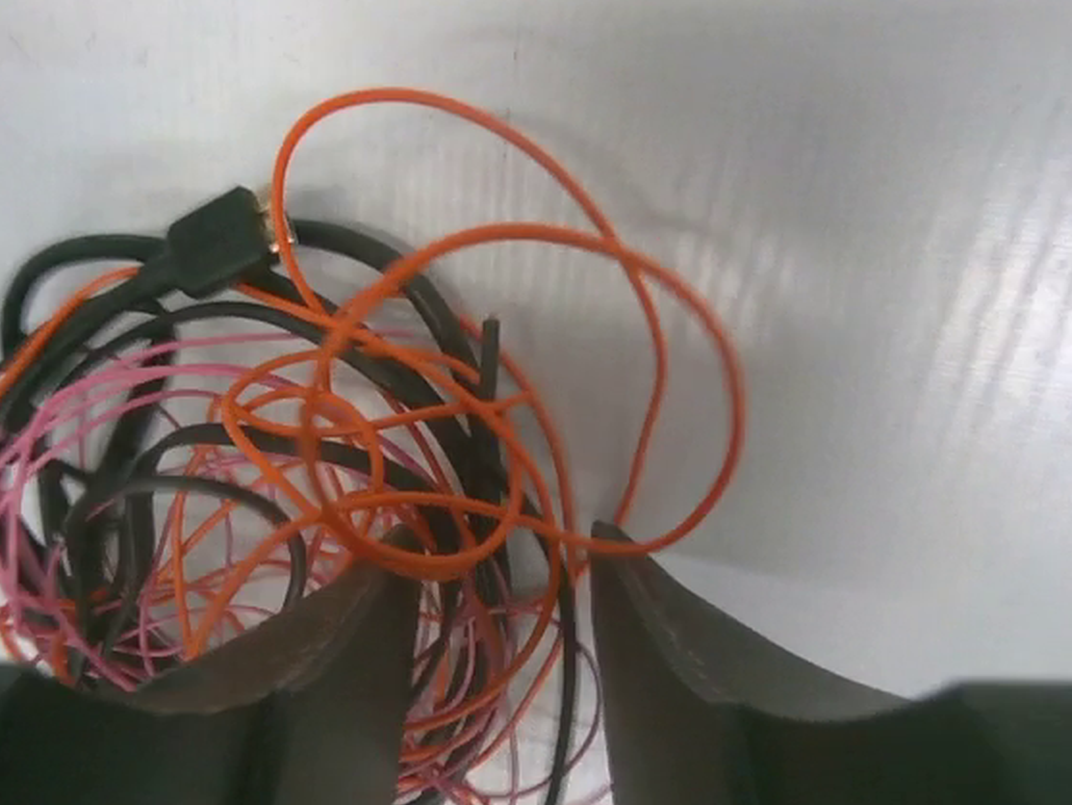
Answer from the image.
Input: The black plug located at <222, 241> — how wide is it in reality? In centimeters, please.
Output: About 2.1 centimeters.
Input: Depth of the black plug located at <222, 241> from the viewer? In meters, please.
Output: About 0.140 meters.
